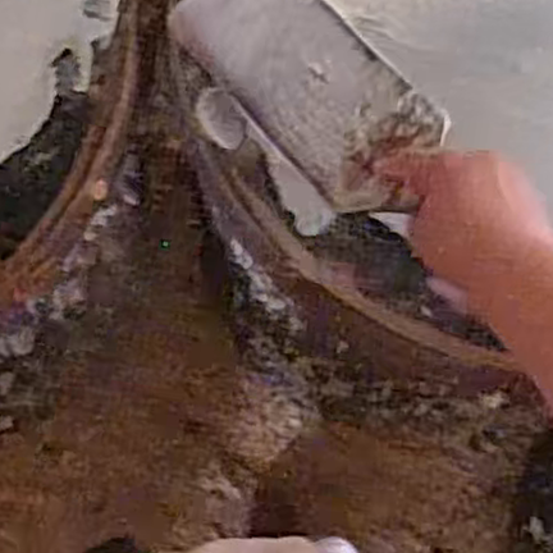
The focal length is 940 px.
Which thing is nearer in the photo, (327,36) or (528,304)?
(528,304)

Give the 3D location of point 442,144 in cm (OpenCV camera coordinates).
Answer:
(11.2, -9.0, 63.7)

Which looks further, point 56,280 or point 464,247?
point 56,280

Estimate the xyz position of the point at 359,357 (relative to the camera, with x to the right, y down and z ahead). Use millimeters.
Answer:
(57, 56, 652)

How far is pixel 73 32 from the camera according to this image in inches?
27.21

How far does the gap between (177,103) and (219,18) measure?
0.070 metres

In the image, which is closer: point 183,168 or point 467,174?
point 467,174

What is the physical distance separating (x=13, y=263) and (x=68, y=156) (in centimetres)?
8.8

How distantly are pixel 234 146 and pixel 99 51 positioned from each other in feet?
0.417

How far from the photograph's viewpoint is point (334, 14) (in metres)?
0.690

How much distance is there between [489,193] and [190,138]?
9.32 inches

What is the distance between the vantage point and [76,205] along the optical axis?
688 millimetres

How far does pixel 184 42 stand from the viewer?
0.698 meters

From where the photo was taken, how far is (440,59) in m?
0.683

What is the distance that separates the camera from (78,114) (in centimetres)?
68.5

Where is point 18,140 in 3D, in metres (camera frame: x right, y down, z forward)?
(-0.188, -0.099, 0.671)

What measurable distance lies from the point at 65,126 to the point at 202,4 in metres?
0.138

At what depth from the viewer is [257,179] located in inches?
27.08

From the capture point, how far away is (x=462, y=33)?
693mm

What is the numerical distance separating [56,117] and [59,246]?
95 millimetres

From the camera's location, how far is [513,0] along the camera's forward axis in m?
0.705
